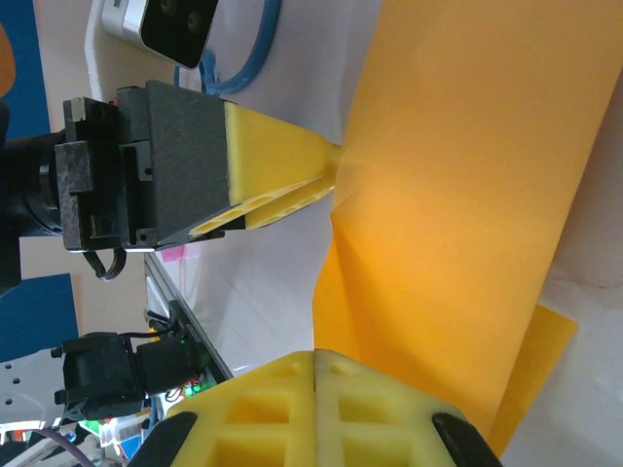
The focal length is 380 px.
Depth comparison between the sheet at 458,195 and the surface at 287,366: which is farther?
A) the sheet at 458,195
B) the surface at 287,366
A) the sheet at 458,195
Depth comparison between the surface at 514,333 and the surface at 82,385: which is farther?
A) the surface at 514,333
B) the surface at 82,385
B) the surface at 82,385
Depth comparison between the surface at 570,297 and the surface at 335,85: which is farther?
A) the surface at 570,297
B) the surface at 335,85
B) the surface at 335,85
